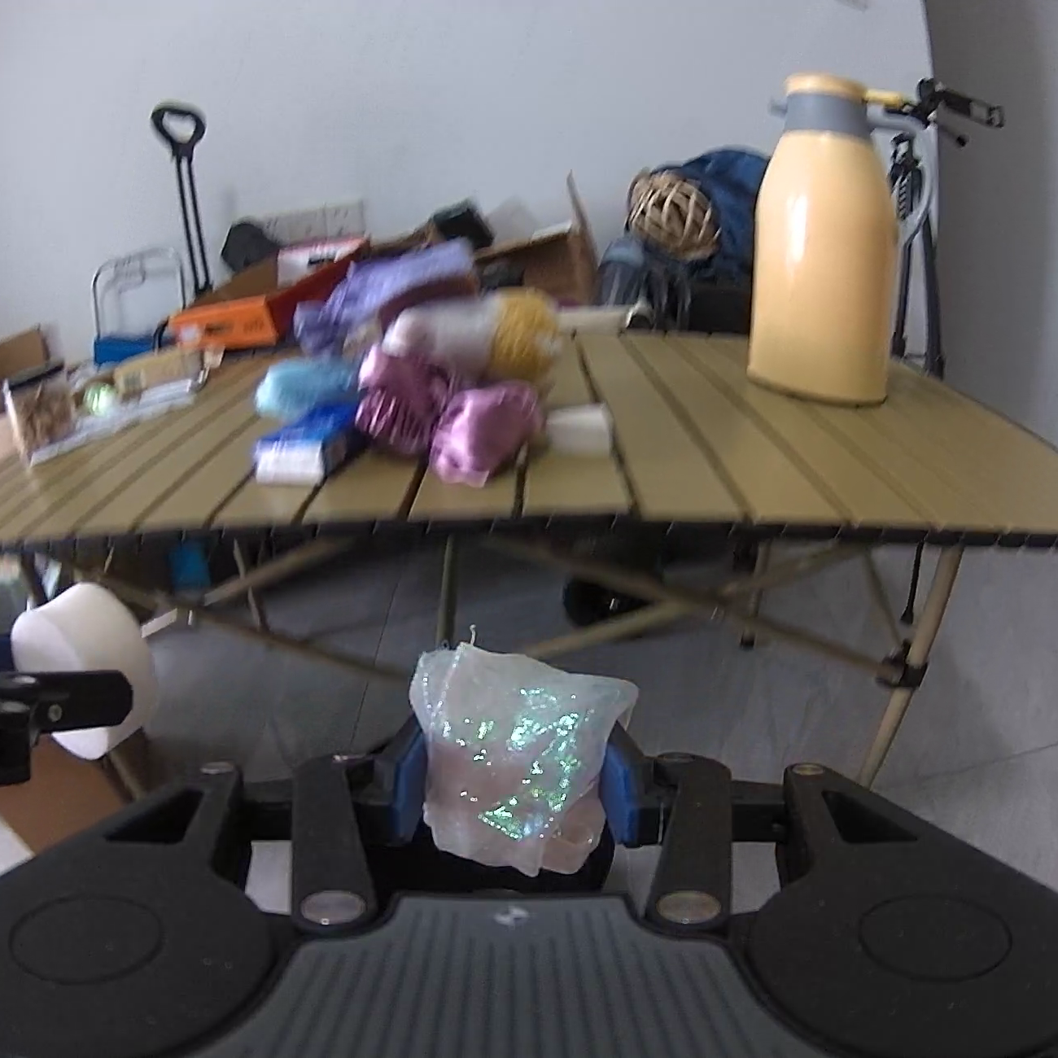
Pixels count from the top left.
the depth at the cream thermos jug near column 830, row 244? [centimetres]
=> It's 40.0 centimetres away.
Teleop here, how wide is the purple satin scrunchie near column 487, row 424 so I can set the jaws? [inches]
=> Maybe 1.9 inches.
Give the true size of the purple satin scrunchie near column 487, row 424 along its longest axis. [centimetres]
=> It measures roughly 7.5 centimetres.
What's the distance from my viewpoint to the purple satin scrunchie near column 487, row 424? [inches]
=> 12.8 inches or so.
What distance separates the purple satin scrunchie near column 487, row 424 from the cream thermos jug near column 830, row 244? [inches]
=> Roughly 13.9 inches.
